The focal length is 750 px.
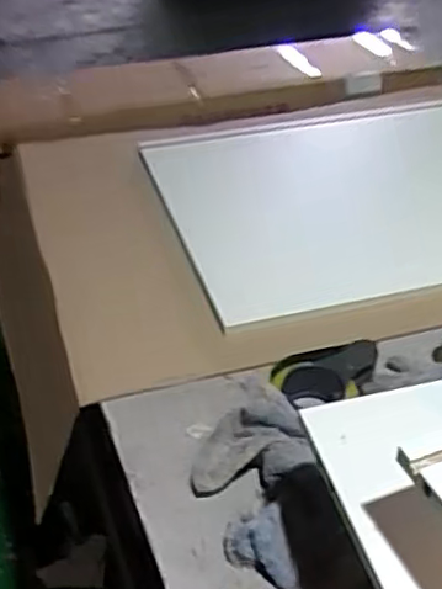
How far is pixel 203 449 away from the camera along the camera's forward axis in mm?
884

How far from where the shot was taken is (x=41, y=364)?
6.815ft

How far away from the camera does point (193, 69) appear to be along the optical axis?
2548 millimetres

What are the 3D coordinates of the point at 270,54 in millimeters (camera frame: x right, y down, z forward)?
(165, -774, 2596)

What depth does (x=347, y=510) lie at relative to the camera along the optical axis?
0.61 meters

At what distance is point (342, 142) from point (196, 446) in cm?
88.7

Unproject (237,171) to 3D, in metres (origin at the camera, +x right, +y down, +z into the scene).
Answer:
(0.035, -0.249, 1.611)

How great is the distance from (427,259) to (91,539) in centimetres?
105.6

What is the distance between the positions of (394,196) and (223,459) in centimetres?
104.7

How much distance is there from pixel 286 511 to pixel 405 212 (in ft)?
3.70

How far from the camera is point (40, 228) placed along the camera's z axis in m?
1.73

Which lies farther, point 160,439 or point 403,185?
point 403,185

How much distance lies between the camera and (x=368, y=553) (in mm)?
574

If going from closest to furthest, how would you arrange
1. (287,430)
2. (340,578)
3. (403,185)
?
(340,578) → (287,430) → (403,185)

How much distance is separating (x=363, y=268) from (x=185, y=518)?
121.2 cm

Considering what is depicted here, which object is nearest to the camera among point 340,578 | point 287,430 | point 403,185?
point 340,578

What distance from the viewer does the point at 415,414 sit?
0.69 m

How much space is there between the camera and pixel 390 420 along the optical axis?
2.224 ft

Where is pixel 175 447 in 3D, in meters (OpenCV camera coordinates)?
(-0.056, 0.188, 0.903)

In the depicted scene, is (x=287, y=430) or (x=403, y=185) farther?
(x=403, y=185)

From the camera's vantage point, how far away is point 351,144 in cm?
159.0

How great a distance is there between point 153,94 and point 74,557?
161.5cm

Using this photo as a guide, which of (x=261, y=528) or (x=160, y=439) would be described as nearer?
(x=261, y=528)
